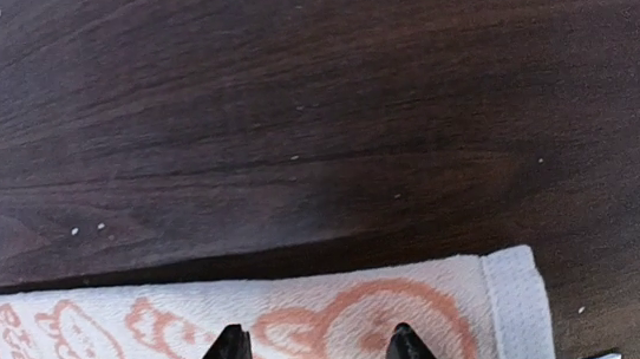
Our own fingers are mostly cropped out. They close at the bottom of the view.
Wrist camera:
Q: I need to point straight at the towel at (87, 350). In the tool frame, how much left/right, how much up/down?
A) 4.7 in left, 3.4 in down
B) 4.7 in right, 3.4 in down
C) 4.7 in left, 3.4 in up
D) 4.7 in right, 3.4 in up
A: A) 4.7 in left, 3.4 in down
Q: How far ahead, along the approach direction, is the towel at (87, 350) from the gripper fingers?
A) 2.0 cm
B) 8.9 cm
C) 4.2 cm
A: C) 4.2 cm
